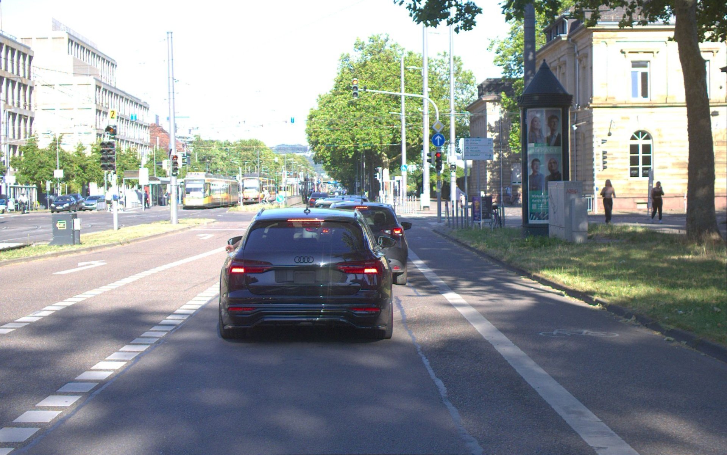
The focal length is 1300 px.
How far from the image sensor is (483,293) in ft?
70.4

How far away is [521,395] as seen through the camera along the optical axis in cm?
1029

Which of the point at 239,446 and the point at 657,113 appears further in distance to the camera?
the point at 657,113

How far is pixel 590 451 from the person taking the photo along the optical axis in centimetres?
795

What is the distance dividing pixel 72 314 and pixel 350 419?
337 inches

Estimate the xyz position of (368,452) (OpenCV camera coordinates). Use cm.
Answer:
(5, 140, 795)

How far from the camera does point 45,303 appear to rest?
1798cm

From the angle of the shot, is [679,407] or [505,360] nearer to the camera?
[679,407]

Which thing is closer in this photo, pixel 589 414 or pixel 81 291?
pixel 589 414

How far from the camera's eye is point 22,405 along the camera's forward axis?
378 inches

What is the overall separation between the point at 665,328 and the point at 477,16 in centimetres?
1732

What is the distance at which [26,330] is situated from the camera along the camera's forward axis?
14860mm

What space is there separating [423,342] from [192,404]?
15.7 feet

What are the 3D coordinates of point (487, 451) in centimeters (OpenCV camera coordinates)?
(78, 139, 798)

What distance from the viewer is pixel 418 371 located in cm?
1177

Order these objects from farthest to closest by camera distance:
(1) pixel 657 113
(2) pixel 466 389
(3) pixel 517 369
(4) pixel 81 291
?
(1) pixel 657 113 > (4) pixel 81 291 > (3) pixel 517 369 > (2) pixel 466 389

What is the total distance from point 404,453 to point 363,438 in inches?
20.3

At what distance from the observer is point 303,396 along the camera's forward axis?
33.2 ft

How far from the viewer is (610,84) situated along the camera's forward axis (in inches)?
2837

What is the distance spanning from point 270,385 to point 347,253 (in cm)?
299

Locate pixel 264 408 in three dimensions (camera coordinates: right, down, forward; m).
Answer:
(-0.71, 1.35, 9.48)

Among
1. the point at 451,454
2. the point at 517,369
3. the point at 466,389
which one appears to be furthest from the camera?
the point at 517,369

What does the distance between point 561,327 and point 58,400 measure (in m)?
7.43
